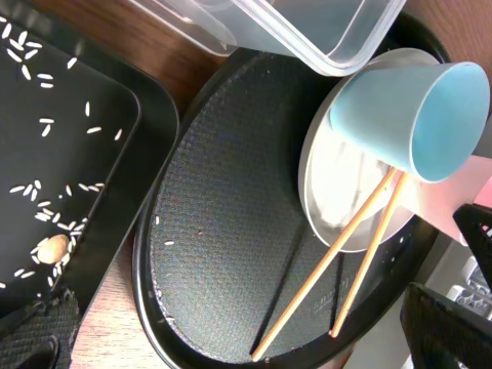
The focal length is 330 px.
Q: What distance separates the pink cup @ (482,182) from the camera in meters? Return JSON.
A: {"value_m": 0.253}
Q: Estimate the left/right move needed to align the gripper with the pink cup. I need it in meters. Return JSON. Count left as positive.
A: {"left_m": -0.184}
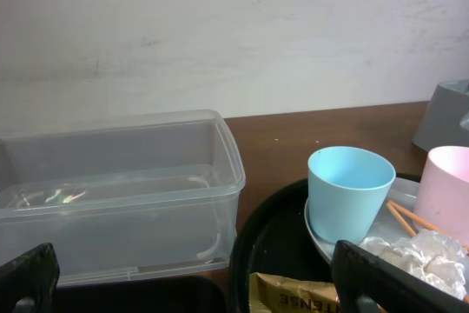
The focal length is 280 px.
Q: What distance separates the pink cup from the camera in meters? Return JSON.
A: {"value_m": 0.261}
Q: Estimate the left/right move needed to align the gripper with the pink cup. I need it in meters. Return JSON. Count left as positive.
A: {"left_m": -0.232}
